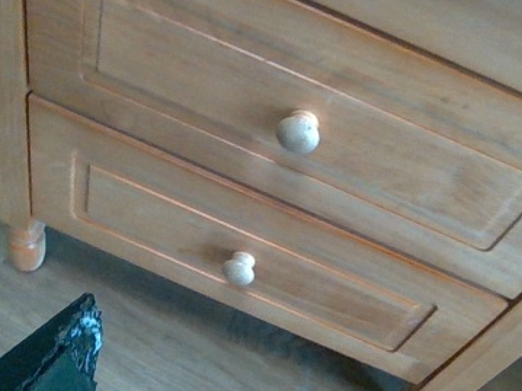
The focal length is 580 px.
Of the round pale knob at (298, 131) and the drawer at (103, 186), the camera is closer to the round pale knob.
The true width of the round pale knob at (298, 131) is 2.4 cm.
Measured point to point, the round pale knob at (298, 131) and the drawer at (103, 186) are 19.1 cm apart.
